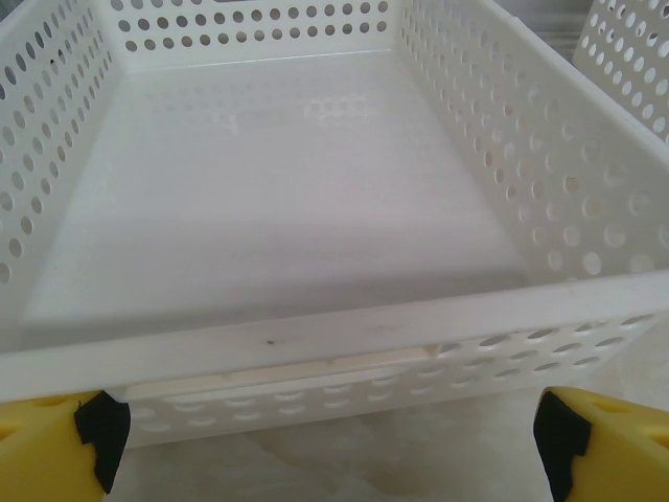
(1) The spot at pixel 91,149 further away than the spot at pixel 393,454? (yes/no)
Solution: yes
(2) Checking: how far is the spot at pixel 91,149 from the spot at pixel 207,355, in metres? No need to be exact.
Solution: ~0.24 metres
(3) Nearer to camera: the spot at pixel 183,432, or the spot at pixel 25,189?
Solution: the spot at pixel 183,432
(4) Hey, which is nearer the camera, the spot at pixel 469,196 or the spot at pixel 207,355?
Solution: the spot at pixel 207,355
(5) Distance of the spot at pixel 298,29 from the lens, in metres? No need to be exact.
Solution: ~0.34 metres
